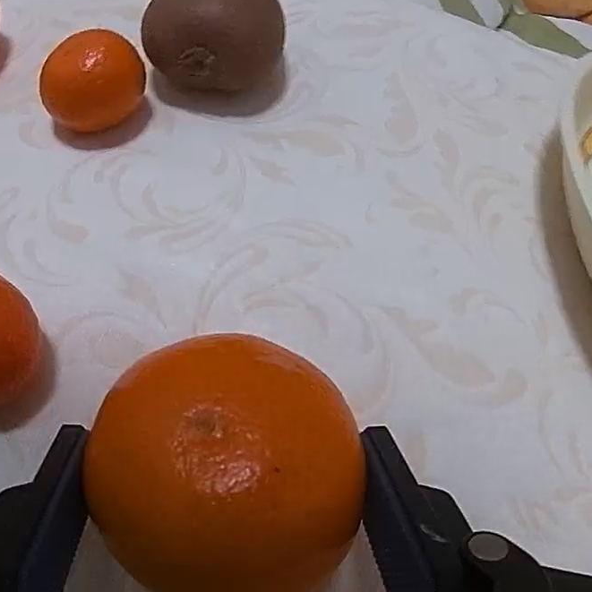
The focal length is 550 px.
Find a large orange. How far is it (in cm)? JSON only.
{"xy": [221, 455], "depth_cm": 8.9}
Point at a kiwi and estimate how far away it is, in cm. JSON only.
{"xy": [211, 30], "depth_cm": 16.9}
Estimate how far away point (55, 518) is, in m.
0.085
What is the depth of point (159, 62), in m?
0.183
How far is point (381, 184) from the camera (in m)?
0.179
